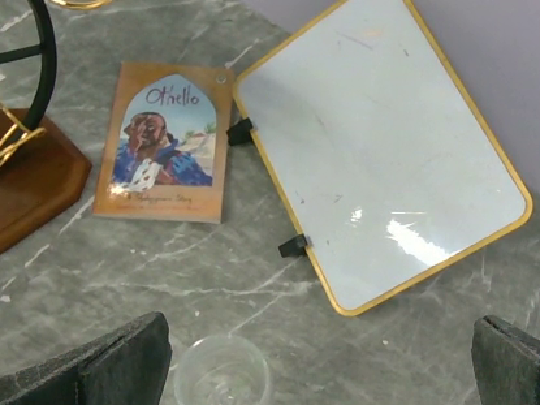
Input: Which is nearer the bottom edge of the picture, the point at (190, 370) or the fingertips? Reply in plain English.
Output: The point at (190, 370) is closer to the bottom edge than the fingertips.
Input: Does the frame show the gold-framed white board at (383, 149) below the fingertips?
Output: No.
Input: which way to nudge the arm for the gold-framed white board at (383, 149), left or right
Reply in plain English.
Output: Measured against the claw, the gold-framed white board lies right.
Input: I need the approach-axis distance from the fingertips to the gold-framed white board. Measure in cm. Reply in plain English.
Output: The remaining forward travel before the fingers are even with the gold-framed white board is 32.4 centimetres.
